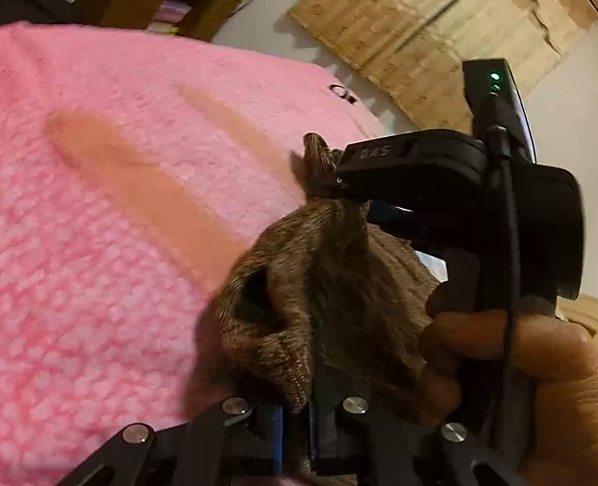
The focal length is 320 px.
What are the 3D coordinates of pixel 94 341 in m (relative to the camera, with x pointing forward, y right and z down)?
(0.082, -0.064, 0.030)

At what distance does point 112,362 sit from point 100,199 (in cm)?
6.7

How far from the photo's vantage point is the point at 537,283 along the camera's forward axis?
0.10 m

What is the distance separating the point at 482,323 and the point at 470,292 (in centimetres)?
2.1

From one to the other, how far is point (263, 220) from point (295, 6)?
213.3 centimetres

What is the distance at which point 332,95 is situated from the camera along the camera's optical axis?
0.78 meters

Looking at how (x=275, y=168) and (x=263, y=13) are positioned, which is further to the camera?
(x=263, y=13)

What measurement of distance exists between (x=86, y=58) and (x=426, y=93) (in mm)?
2036

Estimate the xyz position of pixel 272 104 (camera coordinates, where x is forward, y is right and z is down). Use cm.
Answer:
(34.2, -2.9, -15.8)

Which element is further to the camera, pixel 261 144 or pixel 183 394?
pixel 261 144

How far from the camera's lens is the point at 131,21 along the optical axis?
1.10 m

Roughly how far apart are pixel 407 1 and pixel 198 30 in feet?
4.32

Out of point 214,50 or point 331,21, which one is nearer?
point 214,50

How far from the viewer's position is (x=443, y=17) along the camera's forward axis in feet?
4.89

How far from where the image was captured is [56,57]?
139 millimetres

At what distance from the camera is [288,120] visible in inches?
13.40

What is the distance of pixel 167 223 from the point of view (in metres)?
0.13

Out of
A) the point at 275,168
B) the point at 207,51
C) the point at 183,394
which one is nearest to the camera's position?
the point at 183,394

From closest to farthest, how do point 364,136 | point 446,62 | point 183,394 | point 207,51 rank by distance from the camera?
point 183,394 → point 207,51 → point 364,136 → point 446,62

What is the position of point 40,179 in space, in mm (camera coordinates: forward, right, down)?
(95, -102, -27)

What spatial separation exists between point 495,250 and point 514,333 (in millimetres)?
34

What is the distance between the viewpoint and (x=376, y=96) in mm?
1917

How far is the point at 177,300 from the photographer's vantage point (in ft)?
0.38
